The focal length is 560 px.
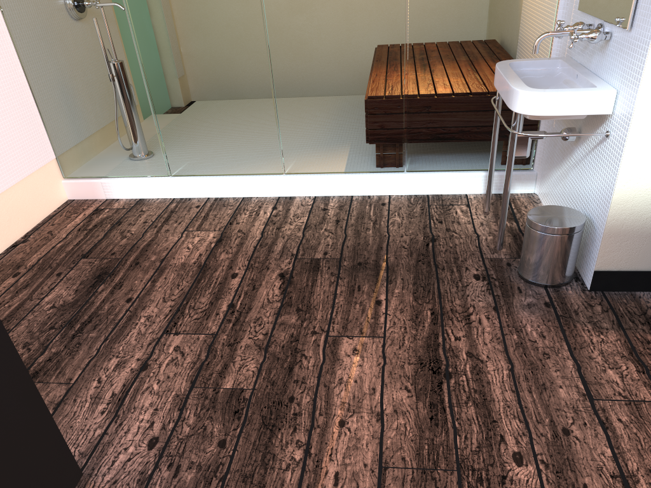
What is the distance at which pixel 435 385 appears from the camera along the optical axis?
1843 millimetres

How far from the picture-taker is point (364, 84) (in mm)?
2907

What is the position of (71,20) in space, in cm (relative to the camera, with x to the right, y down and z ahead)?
(-130, -126, 289)

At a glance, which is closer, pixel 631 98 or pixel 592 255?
pixel 631 98

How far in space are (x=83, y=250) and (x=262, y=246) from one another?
3.01 feet

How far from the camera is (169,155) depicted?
3244mm

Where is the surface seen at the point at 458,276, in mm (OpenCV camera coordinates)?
(568, 41, 2404)

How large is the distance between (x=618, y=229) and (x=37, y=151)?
2.95 m

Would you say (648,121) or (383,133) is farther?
(383,133)

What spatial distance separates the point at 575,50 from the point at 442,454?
1.86 m

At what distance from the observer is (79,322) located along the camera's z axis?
89.8 inches

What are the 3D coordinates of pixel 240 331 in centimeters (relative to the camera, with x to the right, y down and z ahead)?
(-33, 25, 216)

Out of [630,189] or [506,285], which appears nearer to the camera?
[630,189]

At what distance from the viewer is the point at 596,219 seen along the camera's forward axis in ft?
7.10

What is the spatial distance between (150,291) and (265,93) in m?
1.24

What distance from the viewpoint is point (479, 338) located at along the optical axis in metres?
2.03

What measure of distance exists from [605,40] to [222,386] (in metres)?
1.88

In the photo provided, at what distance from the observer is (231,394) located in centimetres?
187

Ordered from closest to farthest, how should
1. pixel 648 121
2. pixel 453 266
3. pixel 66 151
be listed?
1. pixel 648 121
2. pixel 453 266
3. pixel 66 151

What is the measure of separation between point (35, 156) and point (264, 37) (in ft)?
4.77

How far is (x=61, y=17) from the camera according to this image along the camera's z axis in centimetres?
288

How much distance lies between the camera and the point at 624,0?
1.88m

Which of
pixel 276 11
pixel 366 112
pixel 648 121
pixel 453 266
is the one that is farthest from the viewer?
pixel 366 112
